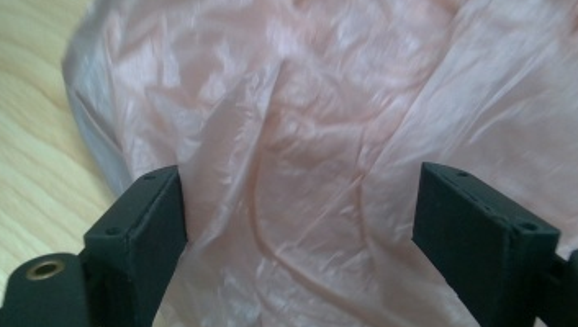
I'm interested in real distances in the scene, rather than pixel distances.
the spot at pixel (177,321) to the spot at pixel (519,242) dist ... 7.8 cm
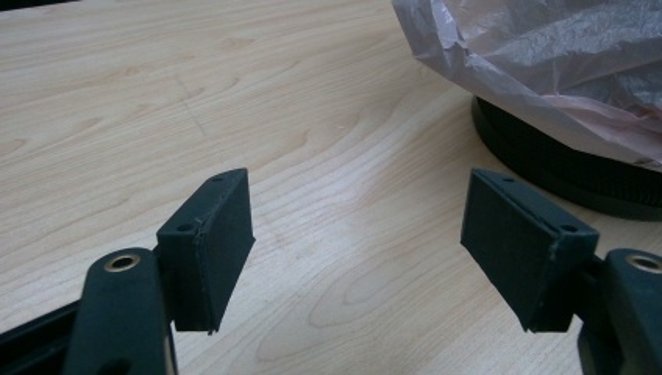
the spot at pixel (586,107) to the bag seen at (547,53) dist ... 3.1 cm
